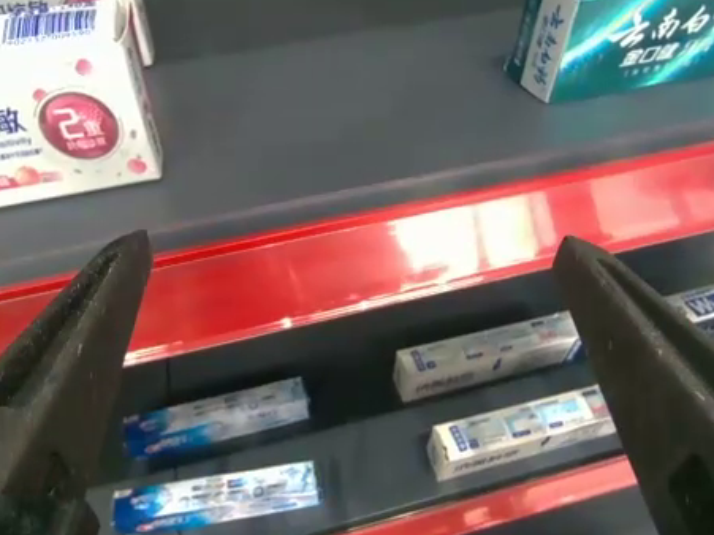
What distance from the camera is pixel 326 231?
0.668 ft

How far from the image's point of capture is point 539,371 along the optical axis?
25.97 inches

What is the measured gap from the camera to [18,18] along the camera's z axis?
0.589 feet

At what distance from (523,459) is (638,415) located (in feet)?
1.695

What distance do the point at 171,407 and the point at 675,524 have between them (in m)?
0.567

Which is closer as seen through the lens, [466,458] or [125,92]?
[125,92]

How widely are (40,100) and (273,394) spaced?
0.461m

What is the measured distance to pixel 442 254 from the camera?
0.724 ft

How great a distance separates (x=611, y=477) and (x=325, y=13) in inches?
21.55

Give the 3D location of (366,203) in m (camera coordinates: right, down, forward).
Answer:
(0.003, -0.026, 0.211)

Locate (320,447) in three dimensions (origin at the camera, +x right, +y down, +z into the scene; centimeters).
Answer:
(-4.2, 20.5, 58.0)

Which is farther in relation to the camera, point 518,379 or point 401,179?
point 518,379

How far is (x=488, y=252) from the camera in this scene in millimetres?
227

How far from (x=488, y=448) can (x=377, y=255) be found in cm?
39.4

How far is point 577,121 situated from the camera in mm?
252

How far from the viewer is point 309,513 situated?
0.533 meters

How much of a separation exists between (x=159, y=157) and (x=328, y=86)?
0.348 feet

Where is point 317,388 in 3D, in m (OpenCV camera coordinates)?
(-0.049, 0.149, 0.628)

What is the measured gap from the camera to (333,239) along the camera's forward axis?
0.673 ft

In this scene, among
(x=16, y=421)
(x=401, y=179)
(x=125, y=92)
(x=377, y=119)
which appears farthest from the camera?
(x=377, y=119)

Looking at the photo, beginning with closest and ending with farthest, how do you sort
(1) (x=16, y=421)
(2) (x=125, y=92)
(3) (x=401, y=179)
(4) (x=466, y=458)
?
(1) (x=16, y=421) → (2) (x=125, y=92) → (3) (x=401, y=179) → (4) (x=466, y=458)

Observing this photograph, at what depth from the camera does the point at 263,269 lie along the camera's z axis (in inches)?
7.88

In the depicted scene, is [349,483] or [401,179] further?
[349,483]
